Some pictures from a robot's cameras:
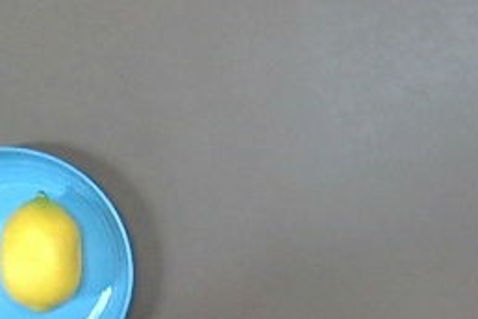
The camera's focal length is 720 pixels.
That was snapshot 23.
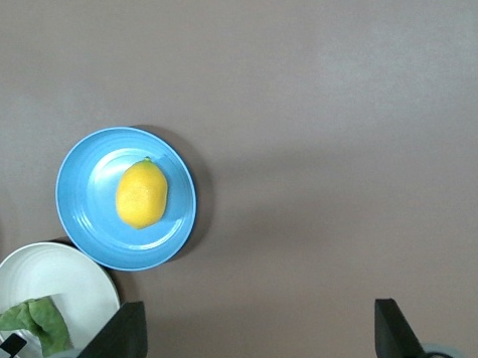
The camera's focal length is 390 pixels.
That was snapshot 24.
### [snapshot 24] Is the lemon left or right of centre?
Left.

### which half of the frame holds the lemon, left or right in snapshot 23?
Left.

